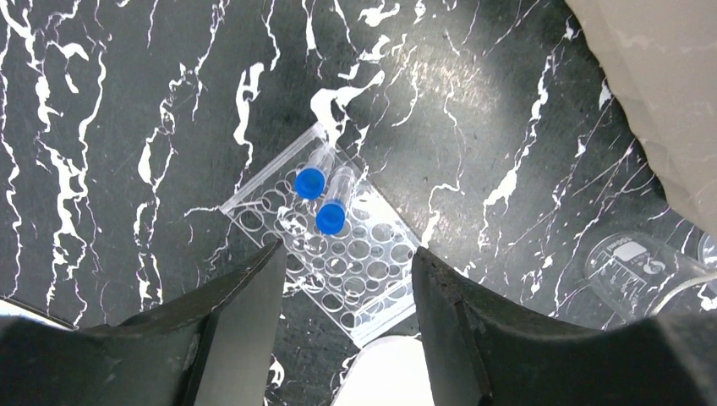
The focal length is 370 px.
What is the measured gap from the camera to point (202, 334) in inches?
2.75

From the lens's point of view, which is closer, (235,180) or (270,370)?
(235,180)

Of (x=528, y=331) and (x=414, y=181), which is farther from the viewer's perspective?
(x=414, y=181)

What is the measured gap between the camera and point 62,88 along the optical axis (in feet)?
0.752

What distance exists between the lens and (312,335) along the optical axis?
0.957 feet

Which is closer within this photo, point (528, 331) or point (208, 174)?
point (528, 331)

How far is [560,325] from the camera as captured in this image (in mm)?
72

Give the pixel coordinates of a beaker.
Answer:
(634, 271)

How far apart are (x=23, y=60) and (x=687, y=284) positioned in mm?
404

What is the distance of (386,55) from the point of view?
21.8 centimetres

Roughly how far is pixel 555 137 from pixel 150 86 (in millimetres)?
258

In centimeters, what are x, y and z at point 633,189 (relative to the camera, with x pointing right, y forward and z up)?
(18.9, 24.3, 1.1)

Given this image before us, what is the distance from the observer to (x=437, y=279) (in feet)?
0.344

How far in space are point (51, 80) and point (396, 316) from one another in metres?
0.283

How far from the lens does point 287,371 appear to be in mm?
306

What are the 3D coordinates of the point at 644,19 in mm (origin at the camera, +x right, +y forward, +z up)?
(165, 203, 106)

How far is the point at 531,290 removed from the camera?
272 mm

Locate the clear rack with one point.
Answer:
(372, 279)

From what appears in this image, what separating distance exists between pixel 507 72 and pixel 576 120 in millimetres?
55
